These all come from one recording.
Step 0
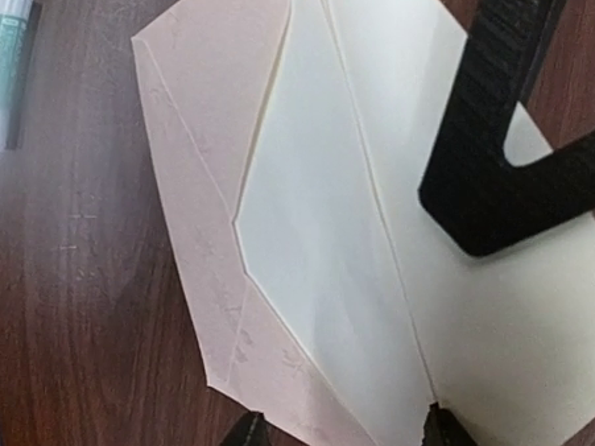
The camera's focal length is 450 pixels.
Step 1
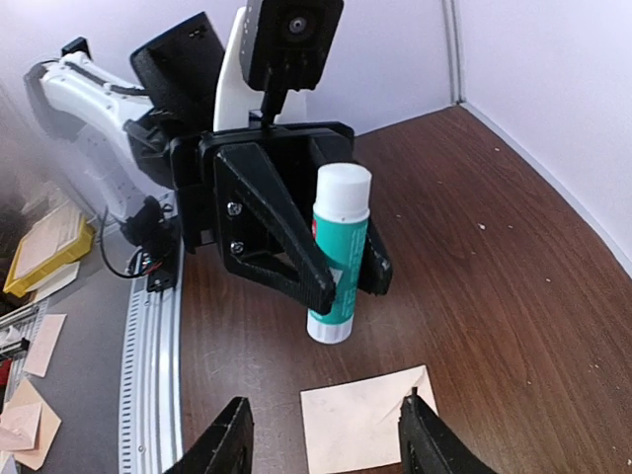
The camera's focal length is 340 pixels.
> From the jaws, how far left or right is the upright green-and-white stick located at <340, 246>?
right by 0.005 metres
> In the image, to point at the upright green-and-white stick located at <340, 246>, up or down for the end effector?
up
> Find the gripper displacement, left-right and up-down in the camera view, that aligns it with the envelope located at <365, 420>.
right by 0.050 metres; down by 0.259 metres
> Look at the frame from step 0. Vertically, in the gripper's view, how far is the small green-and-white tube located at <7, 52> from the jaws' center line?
up by 0.082 metres
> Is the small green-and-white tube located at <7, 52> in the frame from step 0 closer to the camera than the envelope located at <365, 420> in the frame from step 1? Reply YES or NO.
YES
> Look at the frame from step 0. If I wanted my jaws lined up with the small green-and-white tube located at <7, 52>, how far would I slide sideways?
left by 0.167 metres
